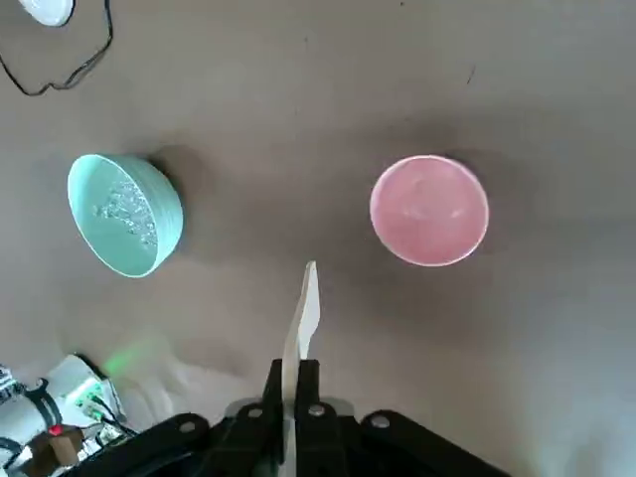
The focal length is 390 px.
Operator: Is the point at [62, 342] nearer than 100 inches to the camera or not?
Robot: yes
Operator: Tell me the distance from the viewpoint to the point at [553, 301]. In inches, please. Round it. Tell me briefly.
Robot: Somewhere near 17 inches.
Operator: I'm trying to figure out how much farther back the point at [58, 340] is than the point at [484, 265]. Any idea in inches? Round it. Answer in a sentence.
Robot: It's 26 inches farther away.
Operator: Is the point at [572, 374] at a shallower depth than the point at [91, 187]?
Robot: yes
